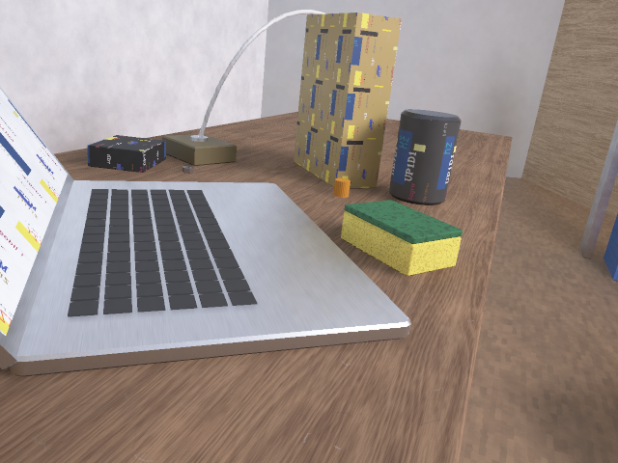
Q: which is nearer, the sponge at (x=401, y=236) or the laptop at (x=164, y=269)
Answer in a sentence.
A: That would be the laptop.
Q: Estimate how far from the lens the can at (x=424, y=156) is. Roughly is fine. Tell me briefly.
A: Approximately 24 inches.
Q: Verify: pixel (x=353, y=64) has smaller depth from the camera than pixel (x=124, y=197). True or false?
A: false
